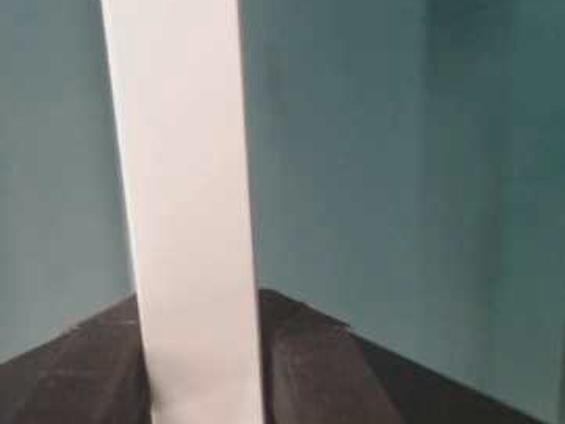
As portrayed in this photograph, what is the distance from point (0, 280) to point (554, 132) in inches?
9.51

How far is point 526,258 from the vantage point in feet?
1.458

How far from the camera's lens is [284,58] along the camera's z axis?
406 mm

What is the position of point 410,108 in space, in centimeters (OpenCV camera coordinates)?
(5.1, -4.1, 41.7)

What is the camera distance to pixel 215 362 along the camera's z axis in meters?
0.125

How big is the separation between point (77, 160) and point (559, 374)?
236 mm

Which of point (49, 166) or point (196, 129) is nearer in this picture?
point (196, 129)

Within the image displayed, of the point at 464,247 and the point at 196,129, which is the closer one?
the point at 196,129

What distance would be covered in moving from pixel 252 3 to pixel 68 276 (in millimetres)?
142

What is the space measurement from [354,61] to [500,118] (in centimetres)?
6.4

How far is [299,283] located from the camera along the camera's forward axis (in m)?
0.445

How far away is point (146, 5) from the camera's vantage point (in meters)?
0.112

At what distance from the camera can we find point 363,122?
41.8 centimetres

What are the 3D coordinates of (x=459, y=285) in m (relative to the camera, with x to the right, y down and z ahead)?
(0.077, 0.032, 0.448)

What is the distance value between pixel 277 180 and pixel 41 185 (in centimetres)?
9.9

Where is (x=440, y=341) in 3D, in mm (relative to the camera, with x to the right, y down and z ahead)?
(70, 58, 458)

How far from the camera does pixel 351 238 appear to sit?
0.437 metres

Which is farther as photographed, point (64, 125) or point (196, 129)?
point (64, 125)

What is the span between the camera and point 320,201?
0.430m

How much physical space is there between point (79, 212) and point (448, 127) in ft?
0.516

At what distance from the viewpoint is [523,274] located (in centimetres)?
44.7
